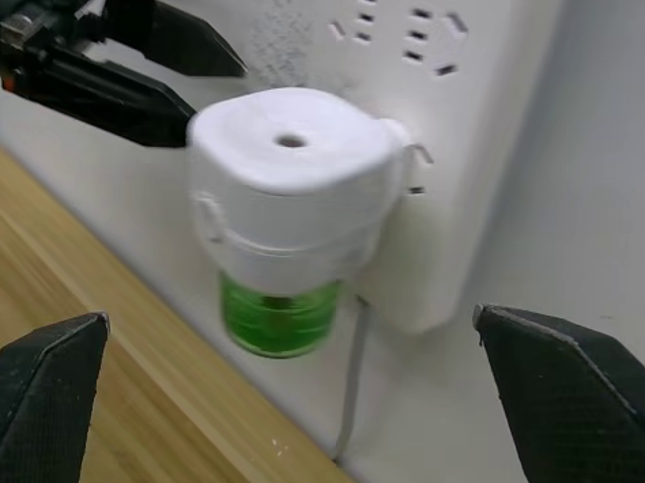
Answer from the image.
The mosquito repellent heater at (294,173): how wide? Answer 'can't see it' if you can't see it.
2.7 inches
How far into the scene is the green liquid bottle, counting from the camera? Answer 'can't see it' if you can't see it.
7.2 inches
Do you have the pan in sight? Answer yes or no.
No
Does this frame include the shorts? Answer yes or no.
No
